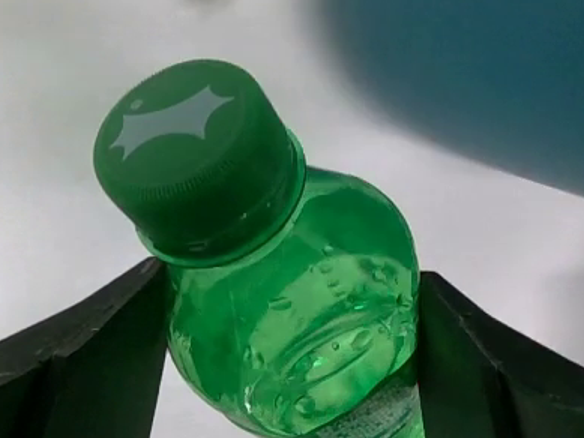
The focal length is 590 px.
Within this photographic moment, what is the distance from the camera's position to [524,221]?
482 mm

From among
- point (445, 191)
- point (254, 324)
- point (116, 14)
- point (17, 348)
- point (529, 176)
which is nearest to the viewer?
point (17, 348)

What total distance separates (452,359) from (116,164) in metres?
0.068

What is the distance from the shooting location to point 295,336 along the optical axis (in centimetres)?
11.6

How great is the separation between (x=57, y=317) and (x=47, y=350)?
0.058 ft

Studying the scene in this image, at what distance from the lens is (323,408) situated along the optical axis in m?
0.118

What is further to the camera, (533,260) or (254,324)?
(533,260)

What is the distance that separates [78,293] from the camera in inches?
11.96

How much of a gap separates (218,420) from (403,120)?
8.88 inches

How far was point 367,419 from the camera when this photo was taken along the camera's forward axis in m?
0.125

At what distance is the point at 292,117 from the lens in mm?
347

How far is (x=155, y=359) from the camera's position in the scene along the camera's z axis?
133 millimetres

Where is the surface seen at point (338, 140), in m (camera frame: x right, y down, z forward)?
(0.029, -0.049, 0.368)

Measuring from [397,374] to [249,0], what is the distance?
251mm

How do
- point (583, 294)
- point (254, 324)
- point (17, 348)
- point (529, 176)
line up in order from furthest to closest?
point (583, 294) > point (529, 176) > point (254, 324) > point (17, 348)

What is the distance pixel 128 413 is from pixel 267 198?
0.163ft

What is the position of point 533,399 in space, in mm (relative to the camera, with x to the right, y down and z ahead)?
(27, 20, 65)

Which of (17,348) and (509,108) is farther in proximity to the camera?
(509,108)

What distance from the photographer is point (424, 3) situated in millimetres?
376

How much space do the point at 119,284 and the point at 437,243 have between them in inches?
13.31

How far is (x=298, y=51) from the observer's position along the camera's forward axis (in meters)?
0.340

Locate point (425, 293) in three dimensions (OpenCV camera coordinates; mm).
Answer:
(29, 16, 127)

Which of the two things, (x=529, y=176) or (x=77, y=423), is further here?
(x=529, y=176)
